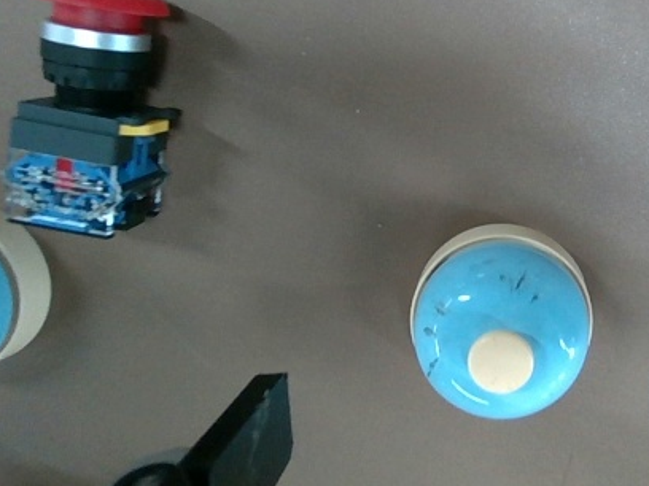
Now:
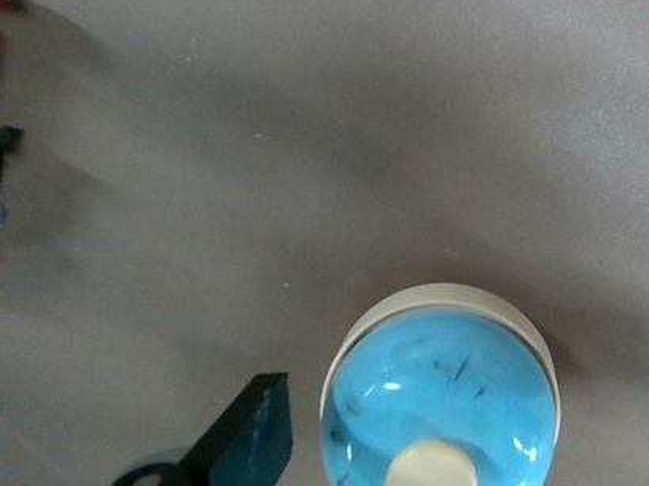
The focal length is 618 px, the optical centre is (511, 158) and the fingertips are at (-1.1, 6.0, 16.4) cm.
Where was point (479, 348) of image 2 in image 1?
[532, 268]
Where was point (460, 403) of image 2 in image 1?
[520, 306]
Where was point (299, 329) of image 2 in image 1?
[391, 260]
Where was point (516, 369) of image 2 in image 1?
[560, 284]
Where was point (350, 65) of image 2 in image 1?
[427, 55]
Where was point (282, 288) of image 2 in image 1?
[377, 228]
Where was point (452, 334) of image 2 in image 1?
[512, 257]
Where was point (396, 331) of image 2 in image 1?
[469, 256]
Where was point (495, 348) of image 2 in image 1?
[544, 269]
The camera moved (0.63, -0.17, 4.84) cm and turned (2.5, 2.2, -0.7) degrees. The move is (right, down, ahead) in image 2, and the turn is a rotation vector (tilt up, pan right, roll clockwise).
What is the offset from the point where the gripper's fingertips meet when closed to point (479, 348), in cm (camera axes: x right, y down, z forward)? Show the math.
Match in image 1: (532, 268)
Lens distortion: small
Corrected for the turn = (532, 268) rotated by (-2.5, -2.2, 0.7) degrees = (507, 296)
Disparity in y = 296 − 348 = -52 px
Pixels from centre = 296 − 158 = 138 px
Depth = (focal length × move down − pixels from centre × move ahead) / disparity = (618 × (-0.17) − 138 × 4.84) / (-52) = (-105.06 − 667.92) / (-52) = -772.98 / (-52) = 14.9 cm
Right of the camera = (x − centre x) × depth / focal length = (479 − 511) × 14.9 / 618 = -0.8 cm
Down from the camera = (y − centre y) × depth / focal length = (348 − 158) × 14.9 / 618 = 4.6 cm
From the fingertips = (right, down, depth) − fingertips = (-0.8, 4.6, 14.9) − (-1.1, 6.0, 16.4) = (0.3, -1.4, -1.5) cm
Would the fingertips close on that exact spot? maybe
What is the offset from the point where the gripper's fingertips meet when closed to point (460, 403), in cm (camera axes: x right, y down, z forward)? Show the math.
Match in image 1: (520, 306)
Lens distortion: small
Corrected for the turn = (520, 306) rotated by (-2.5, -2.2, 0.7) degrees = (494, 335)
Disparity in y = 335 − 403 = -68 px
Pixels from centre = 335 − 158 = 177 px
Depth = (focal length × move down − pixels from centre × move ahead) / disparity = (618 × (-0.17) − 177 × 4.84) / (-68) = (-105.06 − 856.68) / (-68) = -961.74 / (-68) = 14.1 cm
Right of the camera = (x − centre x) × depth / focal length = (460 − 511) × 14.1 / 618 = -1.2 cm
Down from the camera = (y − centre y) × depth / focal length = (403 − 158) × 14.1 / 618 = 5.6 cm
From the fingertips = (right, down, depth) − fingertips = (-1.2, 5.6, 14.1) − (-1.1, 6.0, 16.4) = (-0.1, -0.4, -2.3) cm
Would the fingertips close on that exact spot? yes
